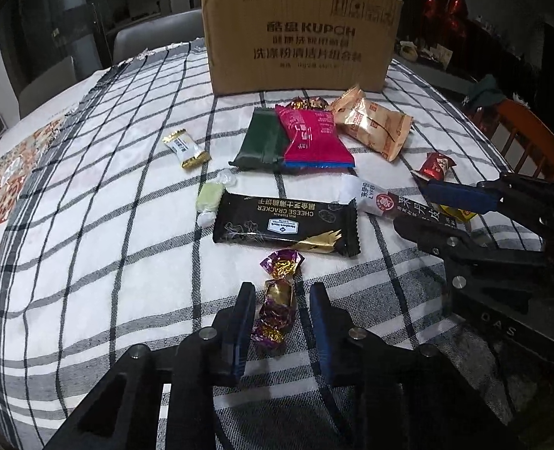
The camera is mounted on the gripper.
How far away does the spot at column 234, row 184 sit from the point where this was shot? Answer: 17.9 cm
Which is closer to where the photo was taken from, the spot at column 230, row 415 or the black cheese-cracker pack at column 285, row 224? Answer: the spot at column 230, row 415
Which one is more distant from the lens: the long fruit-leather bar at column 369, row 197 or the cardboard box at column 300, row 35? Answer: the cardboard box
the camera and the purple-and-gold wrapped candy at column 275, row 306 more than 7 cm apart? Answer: yep
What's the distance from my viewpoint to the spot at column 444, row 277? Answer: 13.6 cm
